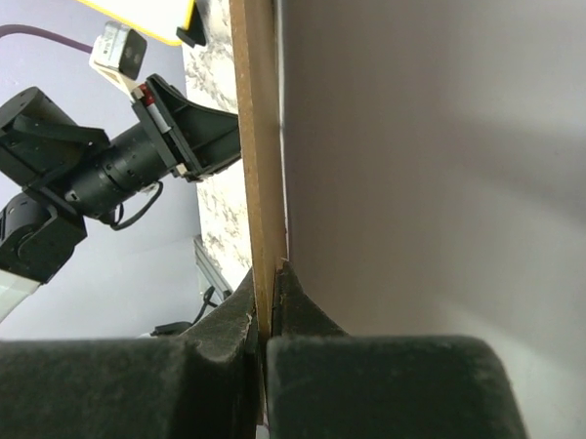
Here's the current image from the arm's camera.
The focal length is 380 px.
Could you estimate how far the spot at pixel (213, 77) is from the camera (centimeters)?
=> approx. 53.4 centimeters
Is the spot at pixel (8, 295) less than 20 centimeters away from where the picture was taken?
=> no
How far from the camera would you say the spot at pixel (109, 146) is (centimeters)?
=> approx. 31.1 centimeters
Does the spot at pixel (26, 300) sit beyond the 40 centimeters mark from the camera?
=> yes
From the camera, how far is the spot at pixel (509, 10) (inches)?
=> approx. 6.5 inches
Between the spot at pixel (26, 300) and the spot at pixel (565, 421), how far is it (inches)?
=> approx. 33.0 inches
